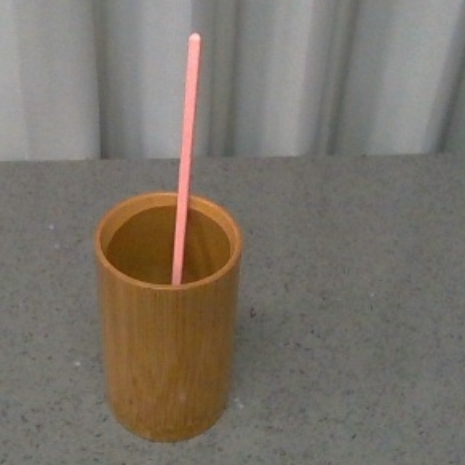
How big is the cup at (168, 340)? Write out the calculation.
Real size: about 14.6 cm
Edge pixels: (168, 194), (168, 440)
Size in the image = 440 - 194 = 246 px
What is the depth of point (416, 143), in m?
0.661
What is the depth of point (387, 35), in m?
0.631
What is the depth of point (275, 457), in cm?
37.1
